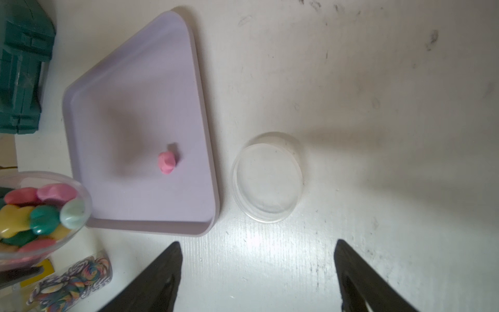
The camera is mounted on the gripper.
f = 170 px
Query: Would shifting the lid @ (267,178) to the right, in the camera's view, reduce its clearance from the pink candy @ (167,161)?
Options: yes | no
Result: no
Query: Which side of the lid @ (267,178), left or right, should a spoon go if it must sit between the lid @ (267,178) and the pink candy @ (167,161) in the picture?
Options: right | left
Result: left
